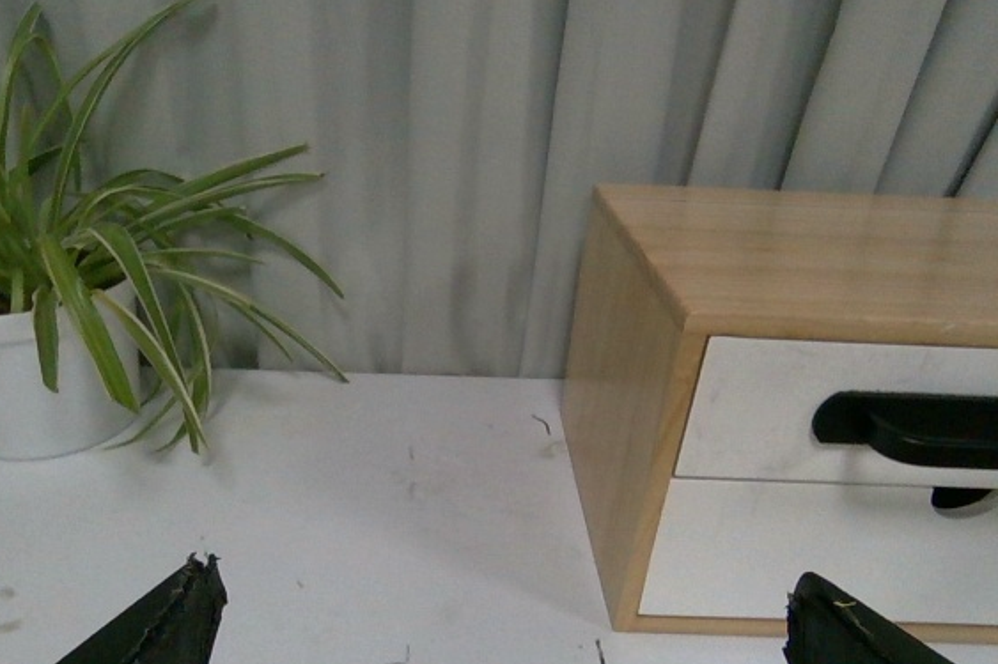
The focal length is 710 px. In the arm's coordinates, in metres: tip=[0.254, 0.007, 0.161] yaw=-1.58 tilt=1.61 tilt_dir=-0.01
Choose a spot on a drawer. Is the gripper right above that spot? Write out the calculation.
Drawer: pixel (759, 409)
Going straight down, the gripper lands: below the image
Error right in the image ~ 0.155 m
Error up in the image ~ 0.226 m
Image right, in the arm's axes = (cos(yaw), sin(yaw)) = (cos(-1.58), sin(-1.58)) = (-0.009, -1.000)
Image up, in the arm's axes = (-sin(yaw), cos(yaw)) = (1.000, -0.009)
Move = error right * image right + error up * image up = 0.155 * (-0.009, -1.000) + 0.226 * (1.000, -0.009) = (0.225, -0.157) m
Goal = tip + move = (0.254, 0.007) + (0.225, -0.157) = (0.479, -0.150) m
Length of the move = sqrt(0.225**2 + (-0.157)**2) = 0.274 m
Lined up (within 0.02 m)? 0.274 >= 0.02, so no
